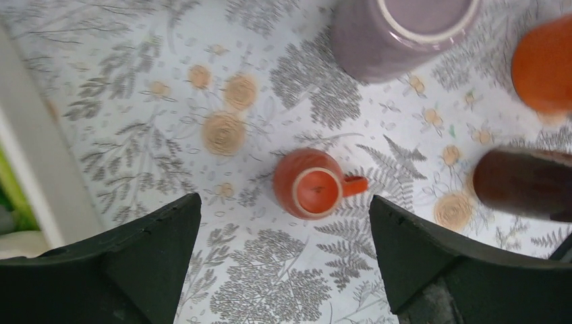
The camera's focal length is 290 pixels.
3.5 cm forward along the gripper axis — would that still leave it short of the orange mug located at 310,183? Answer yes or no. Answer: yes
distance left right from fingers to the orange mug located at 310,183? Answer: About 2.0 cm right.
